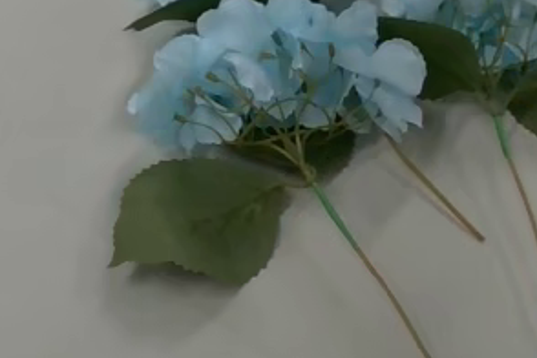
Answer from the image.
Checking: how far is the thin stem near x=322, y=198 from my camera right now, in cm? 43.8 cm
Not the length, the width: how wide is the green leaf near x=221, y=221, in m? 0.089 m
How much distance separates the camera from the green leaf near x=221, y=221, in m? 0.407 m
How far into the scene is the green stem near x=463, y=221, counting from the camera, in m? 0.459 m
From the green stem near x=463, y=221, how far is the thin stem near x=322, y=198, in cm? 9.3 cm
